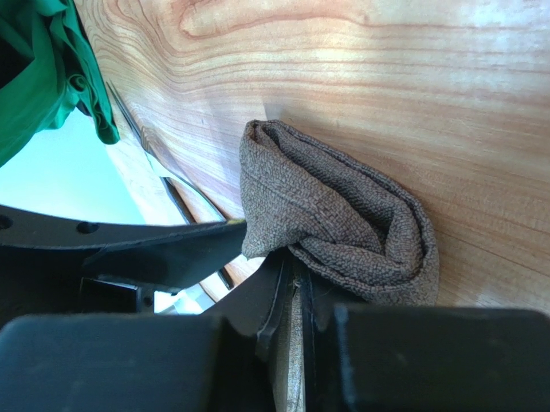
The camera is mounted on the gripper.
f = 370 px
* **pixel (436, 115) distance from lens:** 7.8 cm.
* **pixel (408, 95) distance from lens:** 8.2 cm.
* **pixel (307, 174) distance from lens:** 11.2 cm.
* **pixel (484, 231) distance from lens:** 8.3 cm.
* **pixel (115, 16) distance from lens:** 23.2 cm.
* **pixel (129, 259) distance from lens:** 17.6 cm.
